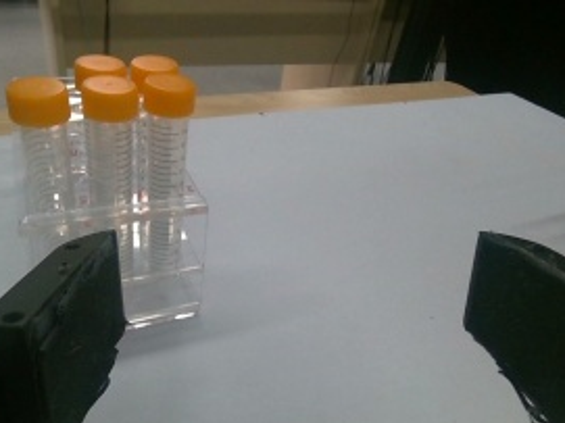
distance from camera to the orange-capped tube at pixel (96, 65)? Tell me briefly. 182 millimeters.
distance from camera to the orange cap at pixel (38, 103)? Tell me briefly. 155 millimeters.
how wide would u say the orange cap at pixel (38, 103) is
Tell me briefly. Around 20 millimeters, I'd say.
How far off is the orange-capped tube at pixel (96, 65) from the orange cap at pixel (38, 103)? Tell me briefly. Straight line: 38 millimeters.
